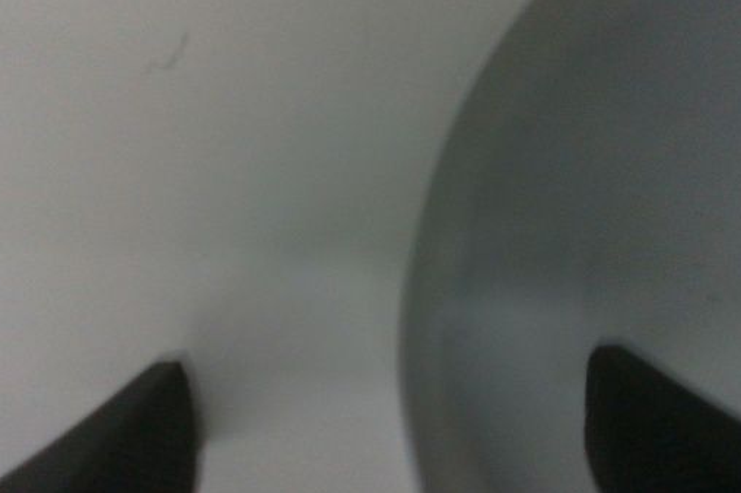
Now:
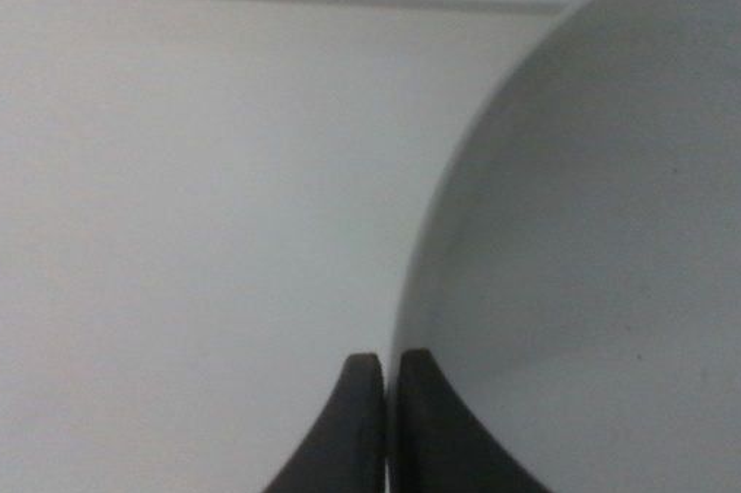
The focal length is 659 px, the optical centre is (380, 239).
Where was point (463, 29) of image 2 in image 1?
out of view
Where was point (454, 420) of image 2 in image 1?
on the gripper
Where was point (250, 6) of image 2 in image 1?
out of view
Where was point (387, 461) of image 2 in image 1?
on the gripper
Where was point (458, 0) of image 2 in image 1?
out of view
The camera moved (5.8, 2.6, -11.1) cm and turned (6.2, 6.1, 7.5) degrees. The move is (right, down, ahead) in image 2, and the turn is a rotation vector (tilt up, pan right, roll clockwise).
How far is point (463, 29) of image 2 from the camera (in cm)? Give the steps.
Match in image 1: out of view, so can't triangulate
Depth ~ 27.4 cm
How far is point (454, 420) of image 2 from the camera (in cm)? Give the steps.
Match in image 1: it moves with the camera, so can't triangulate
Depth ~ 9.1 cm
